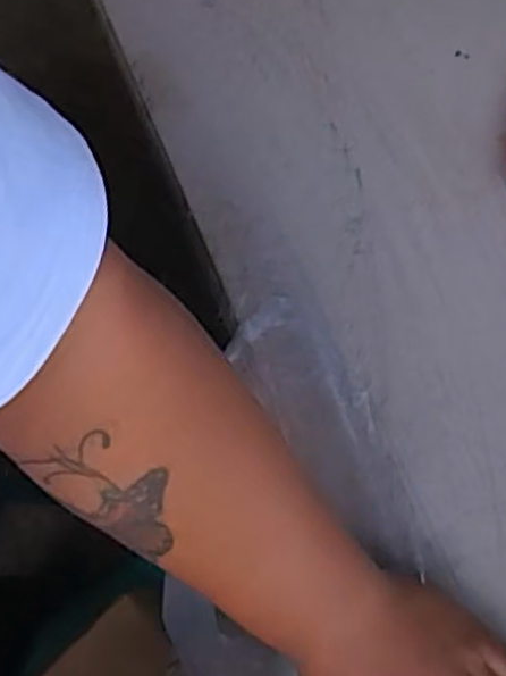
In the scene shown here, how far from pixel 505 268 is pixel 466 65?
0.155 metres

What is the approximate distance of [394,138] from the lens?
514mm

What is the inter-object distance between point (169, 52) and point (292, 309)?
21.2cm

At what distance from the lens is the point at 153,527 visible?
1.040ft

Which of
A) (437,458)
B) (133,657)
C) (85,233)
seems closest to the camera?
(85,233)

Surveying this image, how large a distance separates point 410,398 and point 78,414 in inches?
9.25

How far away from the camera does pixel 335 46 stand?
1.781 feet

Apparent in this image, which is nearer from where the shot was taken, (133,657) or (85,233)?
(85,233)

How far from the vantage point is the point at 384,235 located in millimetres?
494

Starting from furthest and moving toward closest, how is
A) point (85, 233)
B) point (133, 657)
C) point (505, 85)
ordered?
point (133, 657) → point (505, 85) → point (85, 233)

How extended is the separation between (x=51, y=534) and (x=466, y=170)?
77.0 cm

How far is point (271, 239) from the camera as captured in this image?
497mm

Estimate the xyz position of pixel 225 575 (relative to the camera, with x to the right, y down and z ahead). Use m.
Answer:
(-0.011, 0.095, 0.345)

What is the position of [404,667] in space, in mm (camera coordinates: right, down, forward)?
(68, 146, 382)

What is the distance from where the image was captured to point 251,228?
50.0cm

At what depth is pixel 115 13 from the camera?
0.558m

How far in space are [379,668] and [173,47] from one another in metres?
0.407

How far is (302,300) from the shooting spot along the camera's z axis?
48.3 centimetres

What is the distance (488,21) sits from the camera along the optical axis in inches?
21.30

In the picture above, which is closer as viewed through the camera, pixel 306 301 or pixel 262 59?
pixel 306 301

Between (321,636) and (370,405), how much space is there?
13.6 cm

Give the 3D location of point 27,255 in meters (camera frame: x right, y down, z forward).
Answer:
(-0.060, -0.023, 0.215)
